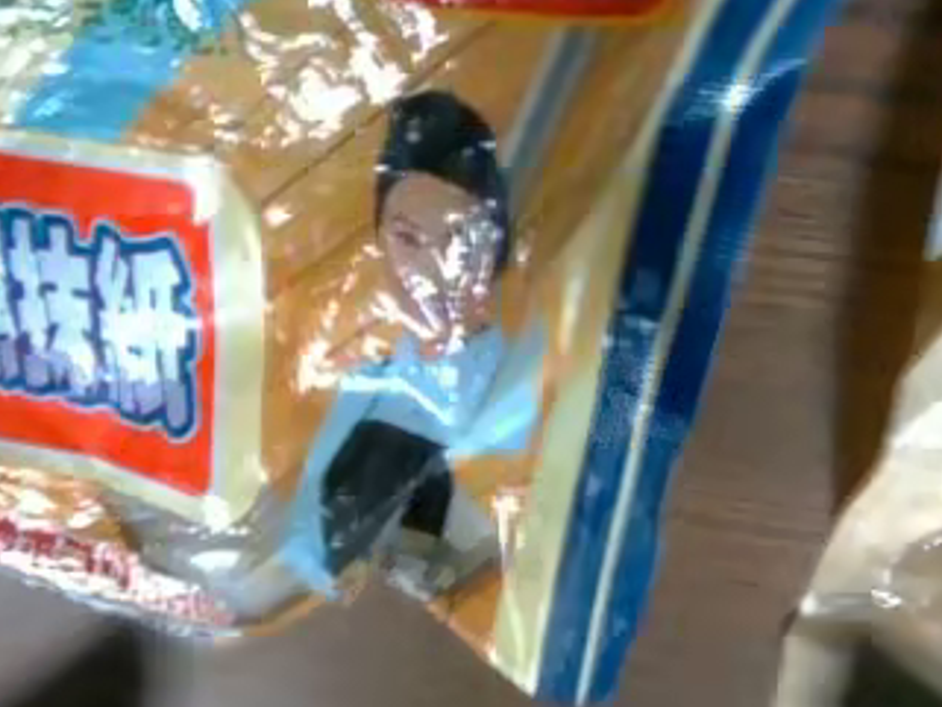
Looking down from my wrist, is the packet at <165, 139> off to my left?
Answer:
yep
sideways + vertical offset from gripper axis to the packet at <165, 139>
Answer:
Go 1.5 inches left and 1.7 inches up.
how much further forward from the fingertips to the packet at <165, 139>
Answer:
Around 1.5 inches to go.
